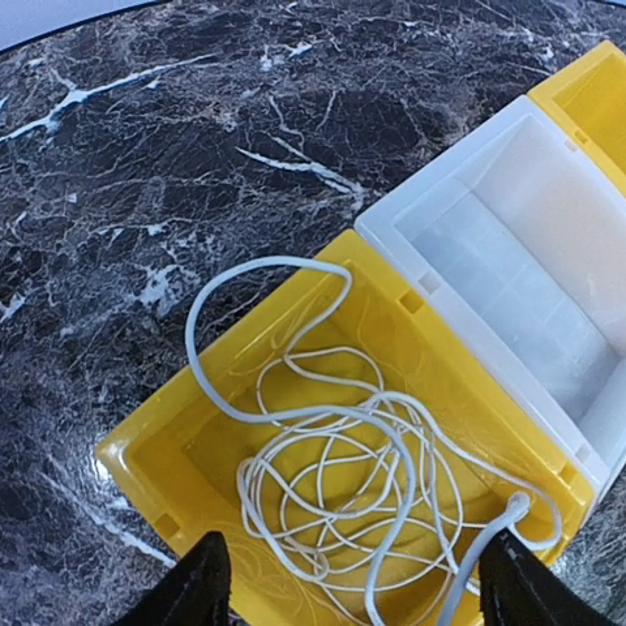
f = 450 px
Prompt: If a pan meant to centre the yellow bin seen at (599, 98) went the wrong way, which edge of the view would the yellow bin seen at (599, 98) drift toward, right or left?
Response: right

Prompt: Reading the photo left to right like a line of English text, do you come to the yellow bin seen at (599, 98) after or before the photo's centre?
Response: after

